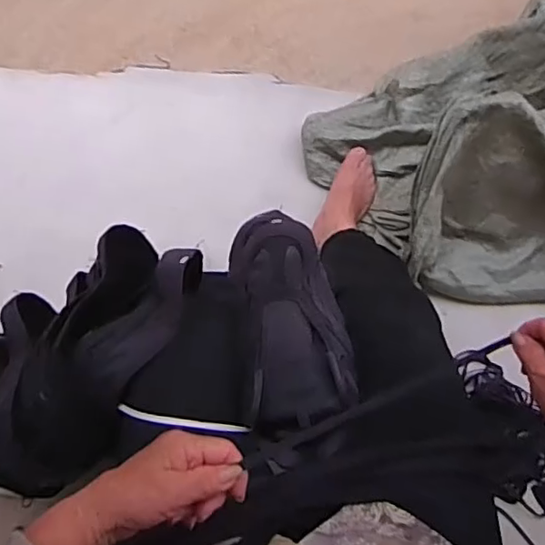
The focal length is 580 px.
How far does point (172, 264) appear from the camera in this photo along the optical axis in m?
0.581

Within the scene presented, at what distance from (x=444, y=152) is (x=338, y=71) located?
345 mm

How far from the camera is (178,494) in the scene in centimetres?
41.0

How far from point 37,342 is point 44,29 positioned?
795 millimetres

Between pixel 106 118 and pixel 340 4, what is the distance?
20.39 inches

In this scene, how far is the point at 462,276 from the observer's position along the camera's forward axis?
96.9cm

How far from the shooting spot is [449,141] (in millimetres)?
877

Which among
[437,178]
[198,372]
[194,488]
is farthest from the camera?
[437,178]

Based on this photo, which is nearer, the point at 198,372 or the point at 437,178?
the point at 198,372

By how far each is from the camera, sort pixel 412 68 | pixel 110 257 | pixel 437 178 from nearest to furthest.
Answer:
pixel 110 257, pixel 437 178, pixel 412 68

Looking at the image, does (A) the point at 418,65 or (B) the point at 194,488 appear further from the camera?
(A) the point at 418,65

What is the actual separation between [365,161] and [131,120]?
0.449m

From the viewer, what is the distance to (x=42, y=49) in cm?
118.0

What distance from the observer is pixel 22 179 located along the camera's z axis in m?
1.081

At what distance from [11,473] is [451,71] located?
0.922 metres

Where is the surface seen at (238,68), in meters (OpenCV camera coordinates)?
(-0.066, -0.400, 1.154)

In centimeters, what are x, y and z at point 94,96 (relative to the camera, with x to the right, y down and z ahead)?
(-34.3, -33.8, 113.0)

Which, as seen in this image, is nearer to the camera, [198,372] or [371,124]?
[198,372]

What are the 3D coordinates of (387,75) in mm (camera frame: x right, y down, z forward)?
(209, -360, 1070)

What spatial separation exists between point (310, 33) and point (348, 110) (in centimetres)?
21.3

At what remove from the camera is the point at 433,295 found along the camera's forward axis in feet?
3.351

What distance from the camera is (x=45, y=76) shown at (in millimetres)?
1147

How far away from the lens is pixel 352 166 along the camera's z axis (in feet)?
3.334
